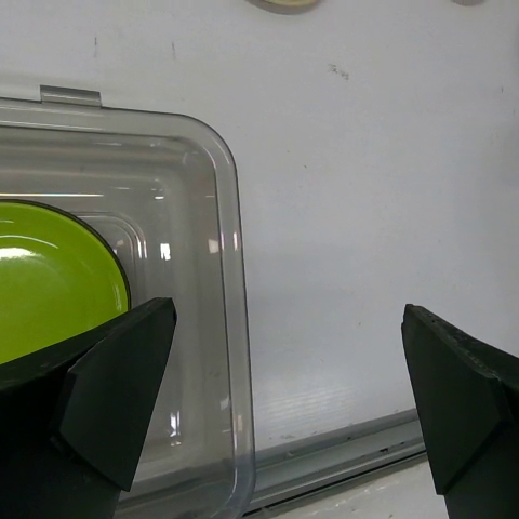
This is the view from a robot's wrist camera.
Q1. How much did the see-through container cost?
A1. The photo can't tell me that.

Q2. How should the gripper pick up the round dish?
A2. Grip it gently by its rim and keep it level while lifting it clear of the walls around it.

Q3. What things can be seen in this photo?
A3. A clear plastic container with a green dish in it, a white surface with a grey metal rail, two dark gripper fingers, and parts of round pale objects at the top edge.

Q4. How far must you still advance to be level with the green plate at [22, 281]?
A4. 0.095 m.

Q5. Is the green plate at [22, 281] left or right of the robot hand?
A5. Left.

